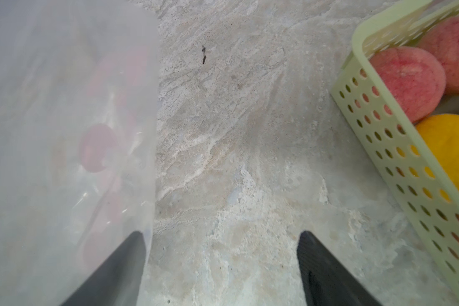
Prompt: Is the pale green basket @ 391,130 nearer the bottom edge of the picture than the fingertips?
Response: no

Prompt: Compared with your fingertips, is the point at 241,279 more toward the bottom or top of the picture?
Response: bottom

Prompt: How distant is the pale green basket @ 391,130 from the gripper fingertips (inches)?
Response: around 5.8 inches

